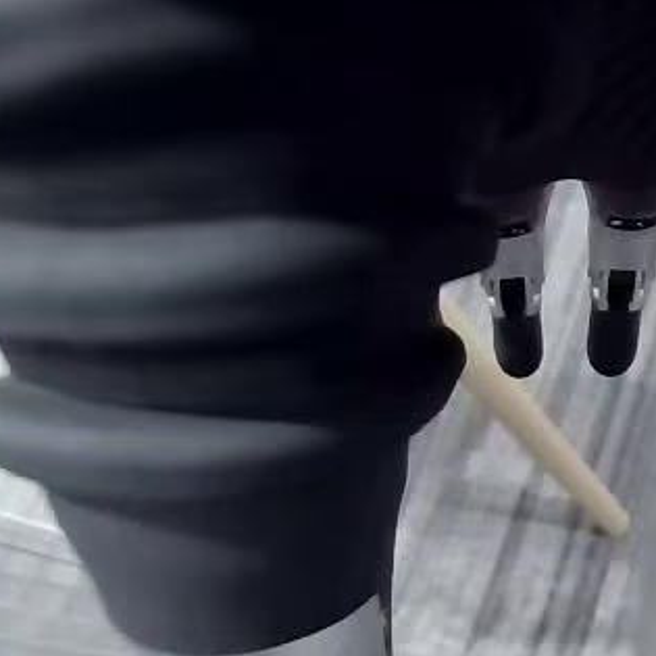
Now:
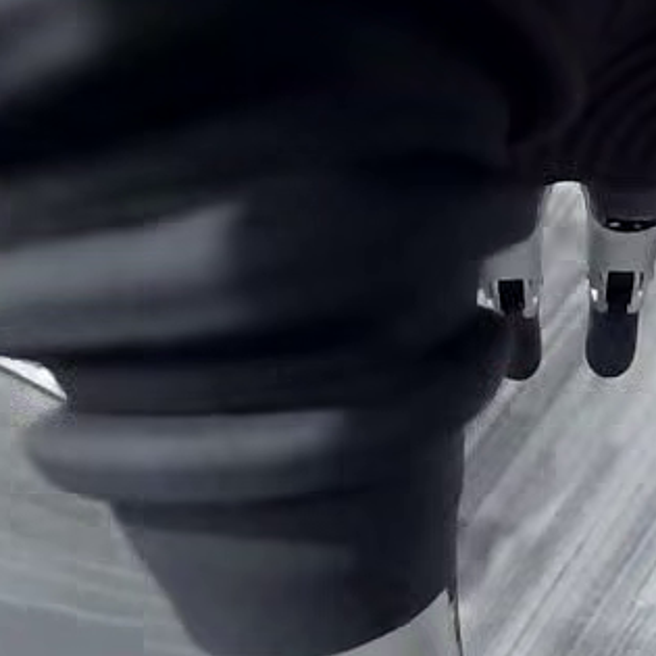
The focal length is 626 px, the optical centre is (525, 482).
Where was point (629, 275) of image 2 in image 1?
on the gripper
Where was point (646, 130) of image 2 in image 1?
on the gripper
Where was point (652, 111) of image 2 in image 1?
on the gripper
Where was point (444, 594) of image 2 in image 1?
on the gripper
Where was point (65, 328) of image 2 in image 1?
on the gripper
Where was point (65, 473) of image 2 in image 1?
on the gripper
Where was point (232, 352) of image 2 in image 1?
on the gripper
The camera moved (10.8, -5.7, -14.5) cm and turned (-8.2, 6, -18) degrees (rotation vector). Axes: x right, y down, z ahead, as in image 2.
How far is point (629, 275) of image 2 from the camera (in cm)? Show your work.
In image 1: it moves with the camera, so can't triangulate
Depth: about 16.0 cm
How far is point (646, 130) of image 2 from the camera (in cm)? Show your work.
In image 1: it moves with the camera, so can't triangulate
Depth: about 7.2 cm
